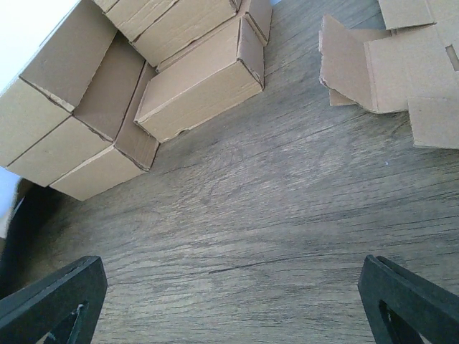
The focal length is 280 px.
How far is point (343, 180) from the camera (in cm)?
21.3
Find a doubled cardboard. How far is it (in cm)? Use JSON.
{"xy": [88, 132], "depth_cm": 35.5}
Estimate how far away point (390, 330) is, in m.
0.083
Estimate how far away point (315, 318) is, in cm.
17.6
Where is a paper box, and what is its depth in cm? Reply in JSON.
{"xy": [48, 89], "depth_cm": 30.7}
